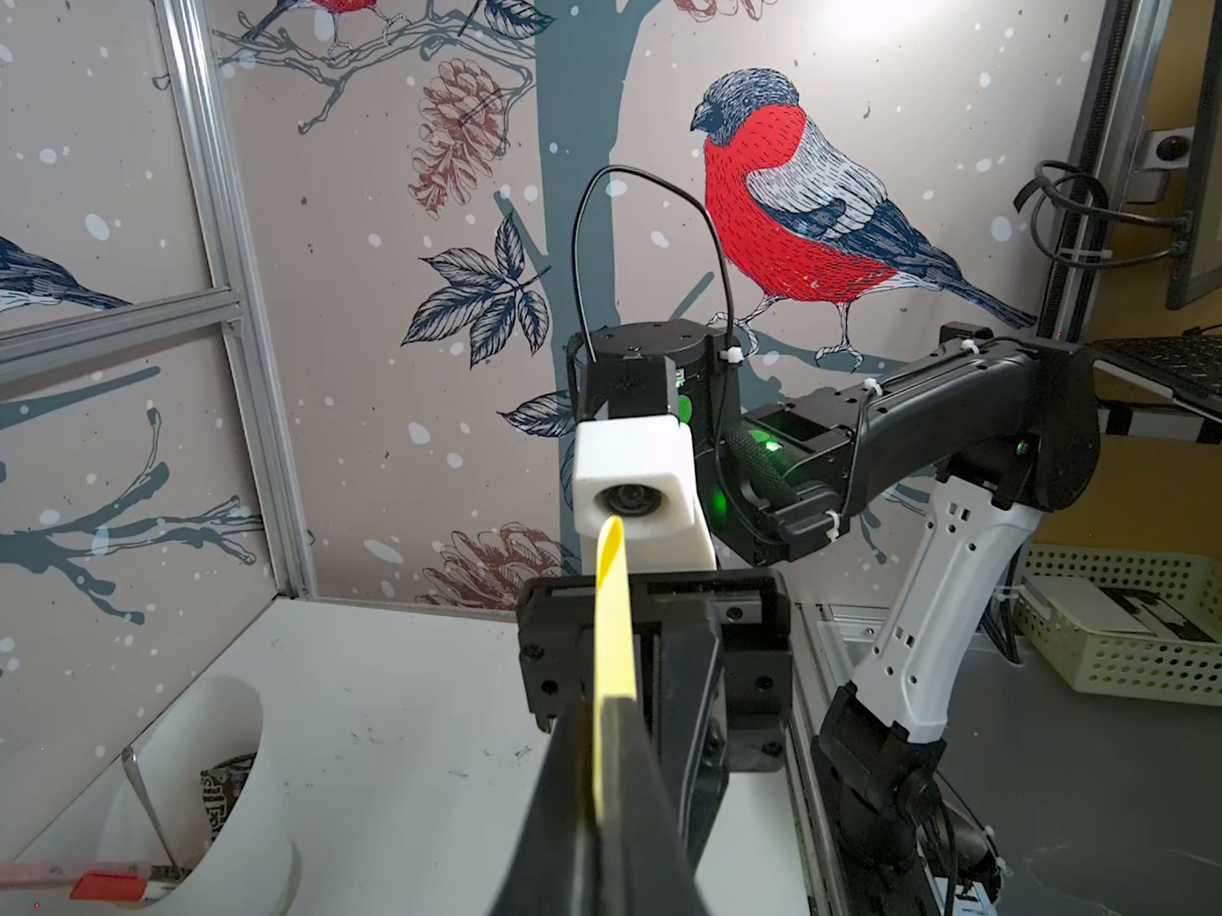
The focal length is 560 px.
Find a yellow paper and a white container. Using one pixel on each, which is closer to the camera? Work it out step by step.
Yellow paper: pixel (616, 638), depth ≈ 10.0 cm
White container: pixel (208, 729), depth ≈ 46.8 cm
Compare the depths: 10.0 < 46.8
Closer: yellow paper
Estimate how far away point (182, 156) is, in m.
0.687
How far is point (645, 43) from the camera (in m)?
0.627
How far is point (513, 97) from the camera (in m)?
0.657
